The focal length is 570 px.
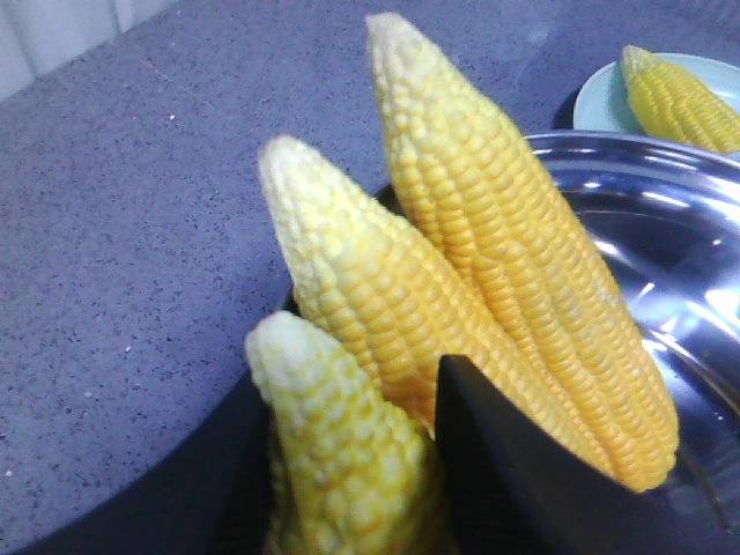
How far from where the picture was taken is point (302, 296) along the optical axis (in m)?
0.152

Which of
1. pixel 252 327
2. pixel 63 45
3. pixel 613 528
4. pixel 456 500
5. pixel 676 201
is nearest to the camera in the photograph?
pixel 613 528

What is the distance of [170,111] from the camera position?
40.9 centimetres

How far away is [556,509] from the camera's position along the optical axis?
67 millimetres

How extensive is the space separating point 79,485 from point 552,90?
0.416m

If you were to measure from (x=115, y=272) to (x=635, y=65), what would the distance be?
1.212 ft

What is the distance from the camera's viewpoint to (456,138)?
0.531 ft

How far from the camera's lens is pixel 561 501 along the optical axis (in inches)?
2.70

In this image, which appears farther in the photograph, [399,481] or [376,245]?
[376,245]

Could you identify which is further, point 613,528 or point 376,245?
point 376,245

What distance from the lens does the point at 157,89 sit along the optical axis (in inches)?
16.60

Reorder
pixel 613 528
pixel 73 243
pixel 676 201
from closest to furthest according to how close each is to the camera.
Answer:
pixel 613 528, pixel 676 201, pixel 73 243

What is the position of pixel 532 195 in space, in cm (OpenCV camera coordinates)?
(5.3, -1.7, 17.0)

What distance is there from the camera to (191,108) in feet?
1.353

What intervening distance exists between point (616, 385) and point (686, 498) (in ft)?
0.310

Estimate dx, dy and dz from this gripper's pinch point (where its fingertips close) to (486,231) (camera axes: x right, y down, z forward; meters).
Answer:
(0.039, -0.036, 0.047)

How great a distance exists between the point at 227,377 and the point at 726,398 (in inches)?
9.00

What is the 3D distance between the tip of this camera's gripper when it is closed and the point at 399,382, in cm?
3.0

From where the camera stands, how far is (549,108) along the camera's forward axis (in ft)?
1.463

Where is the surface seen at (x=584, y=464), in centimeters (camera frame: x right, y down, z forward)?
(3.1, 2.9, 7.9)

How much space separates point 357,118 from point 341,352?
1.078 feet

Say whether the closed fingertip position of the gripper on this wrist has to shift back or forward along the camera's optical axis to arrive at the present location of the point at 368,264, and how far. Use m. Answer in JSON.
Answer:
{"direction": "forward", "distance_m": 0.024}

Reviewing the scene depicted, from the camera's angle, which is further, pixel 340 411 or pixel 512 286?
pixel 512 286

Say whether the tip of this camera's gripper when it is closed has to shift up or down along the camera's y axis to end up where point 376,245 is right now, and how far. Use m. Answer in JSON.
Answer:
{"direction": "up", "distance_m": 0.032}

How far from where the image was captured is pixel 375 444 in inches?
4.33

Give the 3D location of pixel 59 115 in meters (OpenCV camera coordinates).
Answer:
(-0.200, -0.094, 0.395)

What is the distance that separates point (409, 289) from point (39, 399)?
8.84 inches
